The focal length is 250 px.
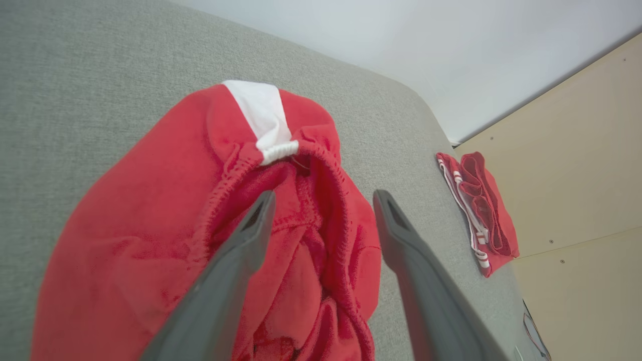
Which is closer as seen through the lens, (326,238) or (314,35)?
(326,238)

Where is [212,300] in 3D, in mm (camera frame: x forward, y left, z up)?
(64, 29, -29)

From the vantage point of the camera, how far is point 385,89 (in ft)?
1.387

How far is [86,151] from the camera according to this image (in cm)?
13.5

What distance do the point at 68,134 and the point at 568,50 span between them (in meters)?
1.197

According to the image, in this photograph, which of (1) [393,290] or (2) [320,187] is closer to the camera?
(2) [320,187]

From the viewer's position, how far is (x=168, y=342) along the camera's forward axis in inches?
2.06

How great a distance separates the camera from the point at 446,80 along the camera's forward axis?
2.423ft

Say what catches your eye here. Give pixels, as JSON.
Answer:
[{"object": "garment", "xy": [150, 200]}]

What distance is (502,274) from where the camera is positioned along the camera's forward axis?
370 millimetres

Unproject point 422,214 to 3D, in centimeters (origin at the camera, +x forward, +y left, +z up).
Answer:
(29.5, -12.3, -2.8)

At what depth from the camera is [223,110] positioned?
0.140 meters

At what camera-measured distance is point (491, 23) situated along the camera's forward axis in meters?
0.577

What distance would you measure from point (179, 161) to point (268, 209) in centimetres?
6.5

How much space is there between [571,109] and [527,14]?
54.6cm

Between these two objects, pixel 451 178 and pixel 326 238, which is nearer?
pixel 326 238

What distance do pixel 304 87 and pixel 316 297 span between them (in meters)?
0.237

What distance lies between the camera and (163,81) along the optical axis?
18.3 centimetres
